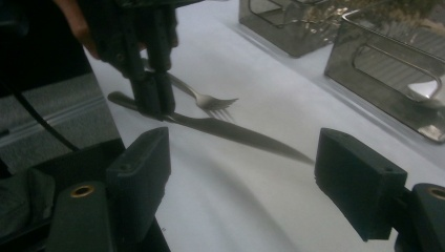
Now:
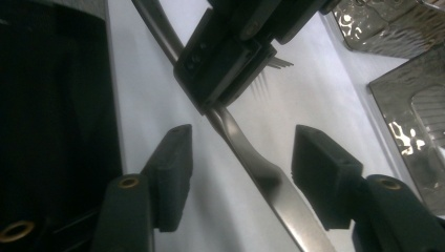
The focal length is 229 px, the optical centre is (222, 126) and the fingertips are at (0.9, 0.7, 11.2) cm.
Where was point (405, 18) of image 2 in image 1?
[317, 13]
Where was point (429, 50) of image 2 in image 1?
[340, 27]
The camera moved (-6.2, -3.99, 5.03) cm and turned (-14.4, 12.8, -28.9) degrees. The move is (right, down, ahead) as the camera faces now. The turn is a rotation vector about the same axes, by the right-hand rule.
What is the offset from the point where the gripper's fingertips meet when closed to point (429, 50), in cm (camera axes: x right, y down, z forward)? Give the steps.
In image 1: (340, 27)
Lens distortion: small
Without the rotation = (340, 27) rotated by (14.4, -12.8, 28.9) degrees = (337, 29)
Shift in x = 337 - 429 = -92 px
Pixels from centre = 337 - 222 = 115 px
Depth = (focal length · move right - pixels from centre · move ahead) / shift = (229 · (-6.2) - 115 · 5.03) / (-92) = (-1419.8 - 578.45) / (-92) = -1998.25 / (-92) = 21.7 cm
Right of the camera ≈ 19.9 cm
Down from the camera ≈ -7.2 cm
Offset = (right, down, depth) - fingertips = (19.9, -7.2, 21.7) - (0.9, 0.7, 11.2) = (19.0, -7.9, 10.5) cm
Between the fingers? no
